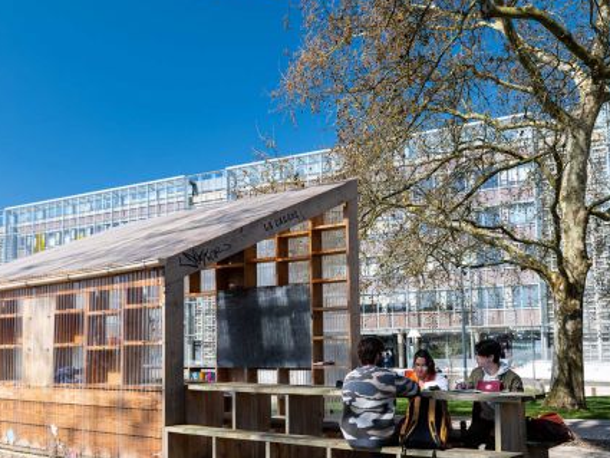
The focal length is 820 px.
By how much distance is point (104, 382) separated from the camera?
1094 cm

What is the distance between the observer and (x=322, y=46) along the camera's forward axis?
15.7m

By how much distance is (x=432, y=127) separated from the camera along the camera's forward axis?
1607 cm

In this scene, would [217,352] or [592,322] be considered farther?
[592,322]

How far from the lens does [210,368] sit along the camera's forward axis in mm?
14897

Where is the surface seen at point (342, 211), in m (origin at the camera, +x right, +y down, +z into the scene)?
(0.57, -0.26, 12.53)

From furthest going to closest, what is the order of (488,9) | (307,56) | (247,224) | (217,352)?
1. (307,56)
2. (217,352)
3. (247,224)
4. (488,9)

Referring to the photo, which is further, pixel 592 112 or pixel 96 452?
pixel 592 112

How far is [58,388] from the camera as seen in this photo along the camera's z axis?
11.8 meters

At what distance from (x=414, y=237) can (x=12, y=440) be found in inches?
371

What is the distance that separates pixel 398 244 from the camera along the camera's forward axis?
18366mm

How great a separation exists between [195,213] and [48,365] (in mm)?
3779

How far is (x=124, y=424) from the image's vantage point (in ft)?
34.6

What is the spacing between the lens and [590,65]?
9566 millimetres

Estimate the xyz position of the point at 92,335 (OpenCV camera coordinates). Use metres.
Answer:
(-2.88, 1.44, 11.19)

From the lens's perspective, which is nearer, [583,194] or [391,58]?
[391,58]

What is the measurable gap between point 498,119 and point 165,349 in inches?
418

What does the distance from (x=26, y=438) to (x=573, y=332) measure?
10611 millimetres

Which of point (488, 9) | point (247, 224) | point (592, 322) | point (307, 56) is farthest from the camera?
point (592, 322)

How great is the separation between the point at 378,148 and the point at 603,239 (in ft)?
35.8

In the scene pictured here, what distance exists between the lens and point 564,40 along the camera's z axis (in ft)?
30.1

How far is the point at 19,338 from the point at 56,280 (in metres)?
1.54

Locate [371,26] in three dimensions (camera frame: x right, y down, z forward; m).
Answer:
(0.99, -3.03, 12.34)
